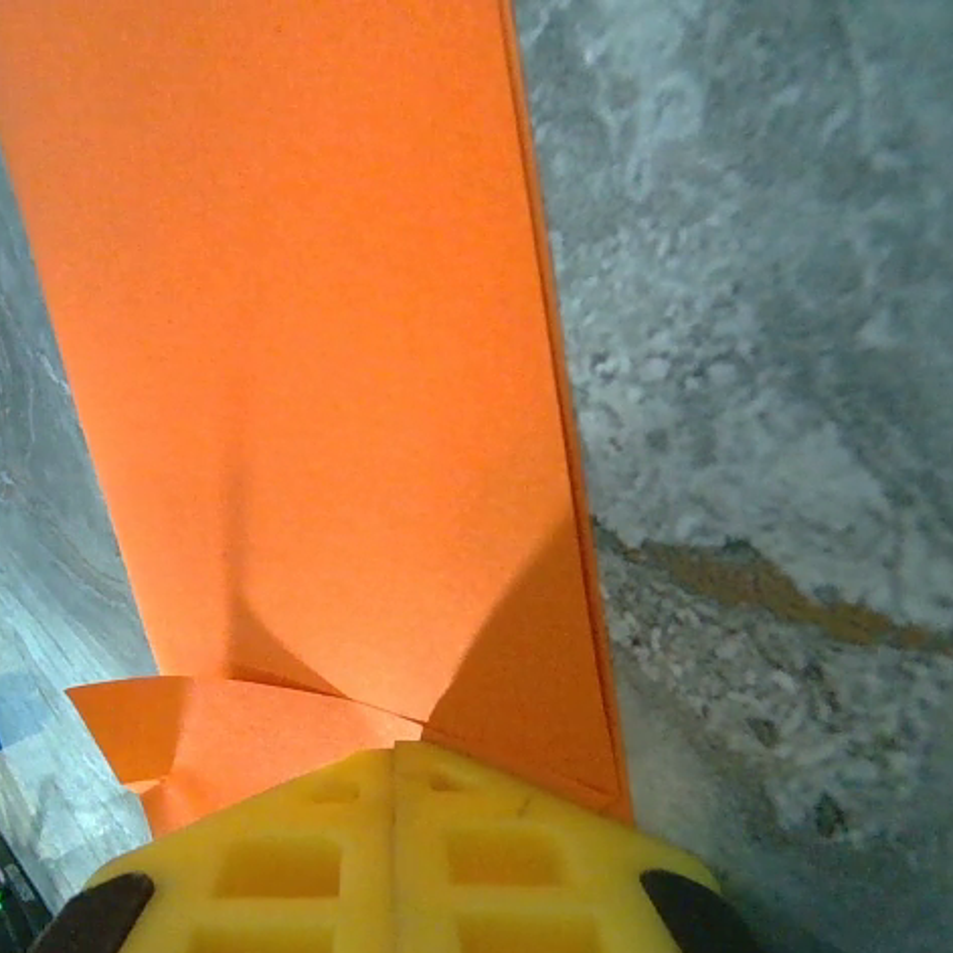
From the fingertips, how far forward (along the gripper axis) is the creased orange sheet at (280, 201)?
1.5 cm
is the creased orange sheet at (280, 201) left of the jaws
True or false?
true
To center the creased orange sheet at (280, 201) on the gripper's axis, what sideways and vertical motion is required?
left 1.2 cm, up 6.4 cm
